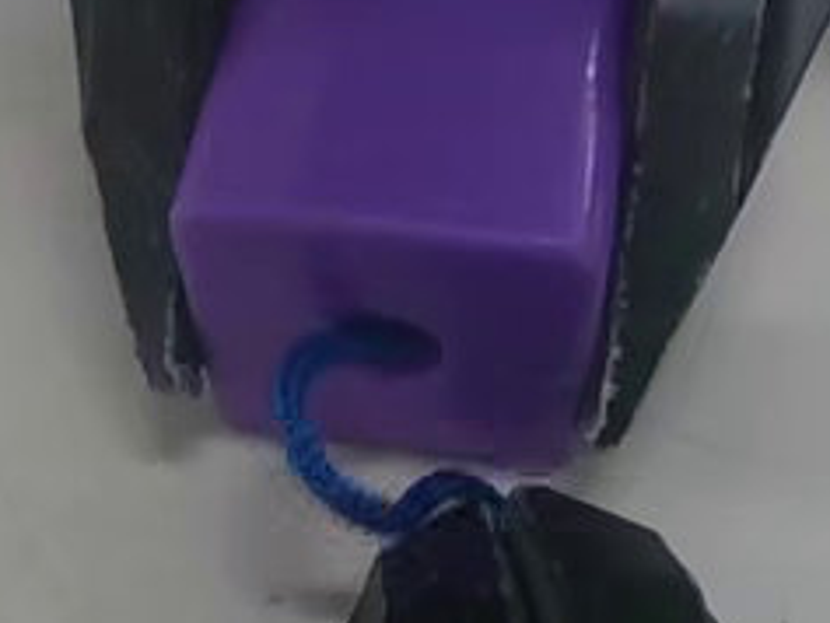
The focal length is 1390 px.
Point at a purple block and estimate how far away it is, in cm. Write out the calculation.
Location: (407, 138)
Opposite edges: (190, 160), (614, 211)
Size in pixels = sqrt((614 - 190)^2 + (211 - 160)^2) = 427 px
True size ≈ 2.8 cm
Distance from the camera = focal length * true size / size in pixels = 1390 * 2.8 / 427 = 9.1 cm
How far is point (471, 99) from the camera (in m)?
0.094
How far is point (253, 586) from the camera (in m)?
0.106
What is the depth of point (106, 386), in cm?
11.6
